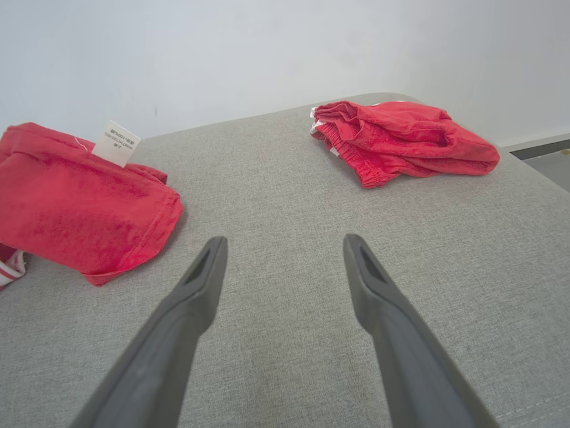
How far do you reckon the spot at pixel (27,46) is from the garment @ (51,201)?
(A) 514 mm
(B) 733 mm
(A) 514 mm
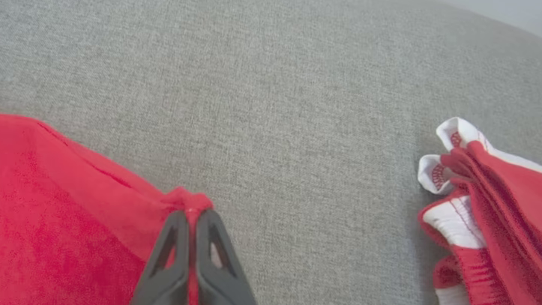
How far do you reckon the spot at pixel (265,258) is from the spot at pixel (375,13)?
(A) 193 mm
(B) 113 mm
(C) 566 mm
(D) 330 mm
(A) 193 mm
